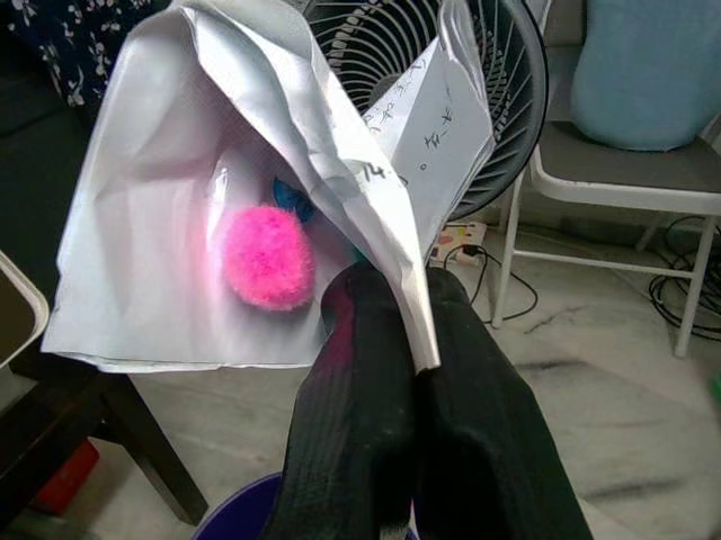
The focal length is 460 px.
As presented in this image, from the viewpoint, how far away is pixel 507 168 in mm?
413

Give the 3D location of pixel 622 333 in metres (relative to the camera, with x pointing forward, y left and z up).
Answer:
(0.995, -0.583, -0.148)

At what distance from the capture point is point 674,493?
78.1 cm

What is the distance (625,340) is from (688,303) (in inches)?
5.54

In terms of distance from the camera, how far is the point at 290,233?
106 mm

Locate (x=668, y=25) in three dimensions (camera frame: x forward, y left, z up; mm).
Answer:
(840, -579, 450)

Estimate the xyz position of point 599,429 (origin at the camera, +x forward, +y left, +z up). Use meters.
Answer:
(0.849, -0.455, -0.307)

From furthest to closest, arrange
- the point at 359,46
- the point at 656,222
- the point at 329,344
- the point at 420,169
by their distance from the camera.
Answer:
the point at 656,222, the point at 359,46, the point at 420,169, the point at 329,344

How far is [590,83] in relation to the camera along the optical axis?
0.908m

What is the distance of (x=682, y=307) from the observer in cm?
103.2

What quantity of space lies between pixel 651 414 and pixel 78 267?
3.372 ft

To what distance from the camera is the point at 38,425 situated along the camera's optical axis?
0.448 m

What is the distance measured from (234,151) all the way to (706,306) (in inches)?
49.27

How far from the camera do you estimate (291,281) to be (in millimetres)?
106

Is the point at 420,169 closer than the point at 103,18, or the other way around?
the point at 420,169

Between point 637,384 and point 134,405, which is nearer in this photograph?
point 134,405

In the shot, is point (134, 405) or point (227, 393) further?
point (227, 393)

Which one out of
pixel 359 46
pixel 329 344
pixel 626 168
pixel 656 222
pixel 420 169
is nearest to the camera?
pixel 329 344

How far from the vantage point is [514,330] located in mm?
1021

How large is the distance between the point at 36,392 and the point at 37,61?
71.5cm

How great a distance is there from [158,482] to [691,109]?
3.749 feet

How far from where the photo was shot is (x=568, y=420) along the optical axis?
862 millimetres

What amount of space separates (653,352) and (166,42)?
1114mm
